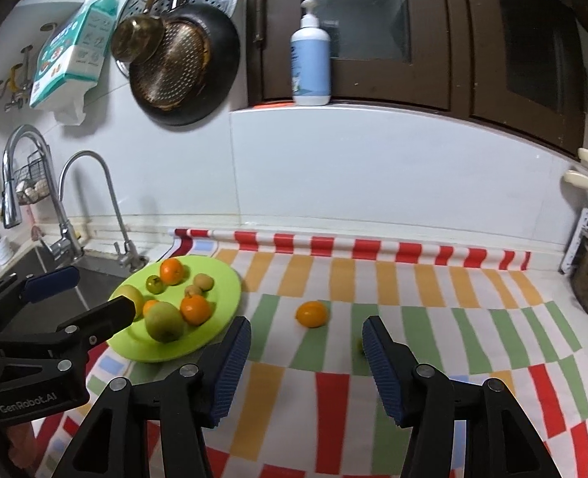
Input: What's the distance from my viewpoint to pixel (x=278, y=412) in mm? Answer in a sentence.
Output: It's about 203 millimeters away.
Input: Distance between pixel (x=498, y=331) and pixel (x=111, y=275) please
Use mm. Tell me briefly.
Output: approx 707 millimeters
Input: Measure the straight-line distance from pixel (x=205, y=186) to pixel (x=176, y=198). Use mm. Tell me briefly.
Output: 78 millimeters or so.
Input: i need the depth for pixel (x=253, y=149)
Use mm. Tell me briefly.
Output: Approximately 397 millimeters.
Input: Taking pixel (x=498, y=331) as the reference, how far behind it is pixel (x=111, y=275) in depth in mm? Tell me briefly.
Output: About 189 millimeters further away.
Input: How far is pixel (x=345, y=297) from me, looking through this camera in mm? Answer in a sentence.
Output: It's 346 millimeters away.
